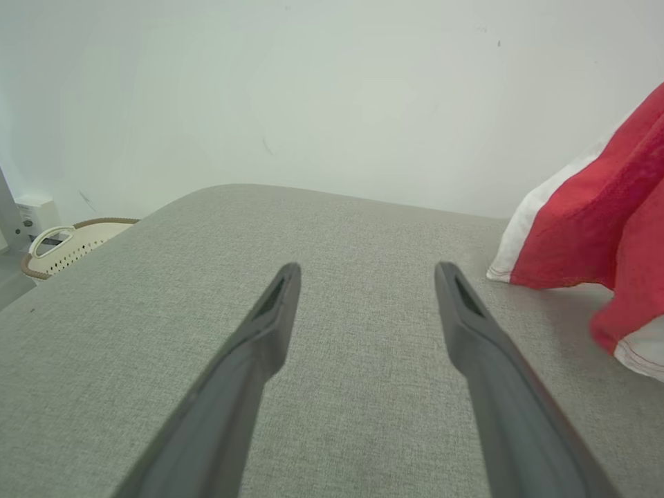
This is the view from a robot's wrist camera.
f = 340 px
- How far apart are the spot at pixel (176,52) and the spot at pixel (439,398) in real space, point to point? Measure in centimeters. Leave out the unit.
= 68.7
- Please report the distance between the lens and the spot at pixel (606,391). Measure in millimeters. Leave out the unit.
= 211
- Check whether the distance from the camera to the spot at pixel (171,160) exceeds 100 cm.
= No.
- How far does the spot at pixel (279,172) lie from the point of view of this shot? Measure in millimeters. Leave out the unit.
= 666
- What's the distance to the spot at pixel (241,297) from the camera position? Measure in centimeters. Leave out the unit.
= 27.8
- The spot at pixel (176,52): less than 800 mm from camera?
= Yes.
